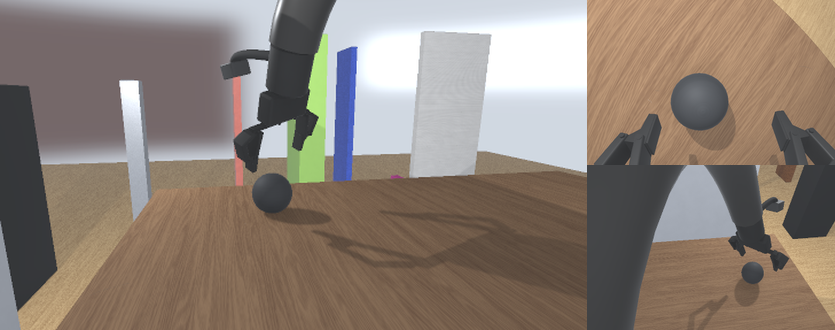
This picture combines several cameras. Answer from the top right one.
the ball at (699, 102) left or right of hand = Left.
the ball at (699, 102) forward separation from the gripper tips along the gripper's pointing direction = 25mm.
